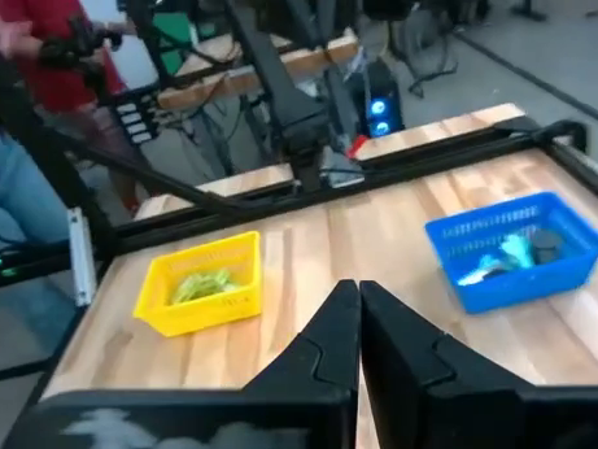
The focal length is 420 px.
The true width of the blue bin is 15.4 centimetres.
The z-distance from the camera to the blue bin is 50.5 centimetres.
